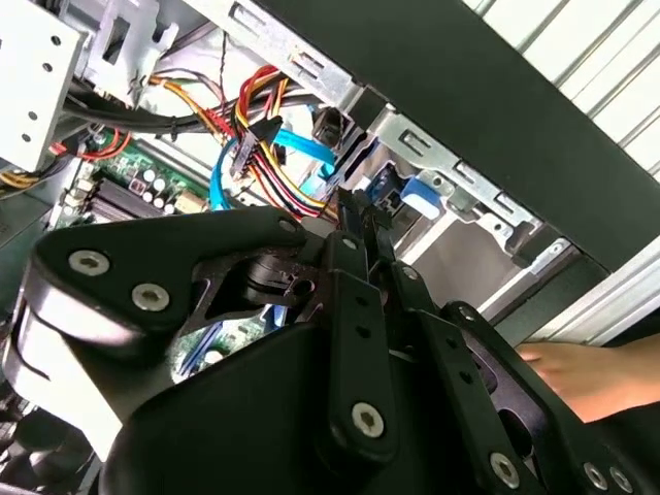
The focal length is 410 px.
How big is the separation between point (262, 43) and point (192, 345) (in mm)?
356

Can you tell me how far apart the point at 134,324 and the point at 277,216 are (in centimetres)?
5.5

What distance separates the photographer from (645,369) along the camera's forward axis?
0.420 m

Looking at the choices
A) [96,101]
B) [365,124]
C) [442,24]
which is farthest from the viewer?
[96,101]

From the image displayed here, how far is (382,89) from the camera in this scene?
13.7 cm

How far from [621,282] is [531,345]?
4.18 inches

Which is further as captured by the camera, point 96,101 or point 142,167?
point 142,167

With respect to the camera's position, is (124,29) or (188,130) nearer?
(124,29)

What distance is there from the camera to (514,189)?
0.155 metres

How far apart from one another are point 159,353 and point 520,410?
83 mm

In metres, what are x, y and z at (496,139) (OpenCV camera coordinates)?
(0.060, -0.038, 0.146)

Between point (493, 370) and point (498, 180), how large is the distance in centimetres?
7.8

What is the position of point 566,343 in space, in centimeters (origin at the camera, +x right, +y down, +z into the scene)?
(25.2, 10.4, 42.8)

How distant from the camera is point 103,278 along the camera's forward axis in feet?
0.221

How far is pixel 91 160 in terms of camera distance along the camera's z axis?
0.313 meters

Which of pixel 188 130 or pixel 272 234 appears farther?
pixel 188 130

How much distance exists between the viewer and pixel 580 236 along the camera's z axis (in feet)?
0.543

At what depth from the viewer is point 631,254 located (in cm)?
16.9

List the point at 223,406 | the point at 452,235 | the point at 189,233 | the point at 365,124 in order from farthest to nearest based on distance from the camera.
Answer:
the point at 452,235
the point at 365,124
the point at 189,233
the point at 223,406

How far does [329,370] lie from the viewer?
7.2 centimetres

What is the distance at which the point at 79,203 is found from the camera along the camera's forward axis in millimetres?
318

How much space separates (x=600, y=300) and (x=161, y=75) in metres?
0.446

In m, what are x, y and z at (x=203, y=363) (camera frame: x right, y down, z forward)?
(-0.132, 0.125, 0.432)
